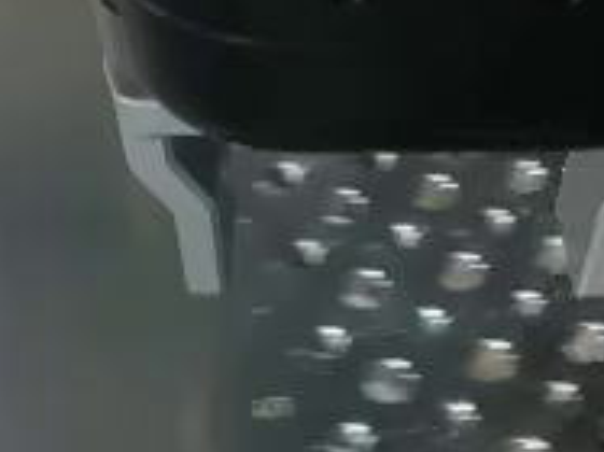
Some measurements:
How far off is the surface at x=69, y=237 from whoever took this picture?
That's 196 mm.
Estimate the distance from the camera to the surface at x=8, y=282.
Around 190 mm.
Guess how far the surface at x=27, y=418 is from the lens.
It's about 176 mm away.
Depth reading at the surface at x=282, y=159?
It's roughly 209 mm from the lens.
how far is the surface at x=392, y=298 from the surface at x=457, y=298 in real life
It comes to 13 mm.
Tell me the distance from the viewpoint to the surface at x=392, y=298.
About 192 mm.
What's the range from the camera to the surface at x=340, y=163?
Approximately 209 mm.
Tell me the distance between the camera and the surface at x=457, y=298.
193 mm from the camera.
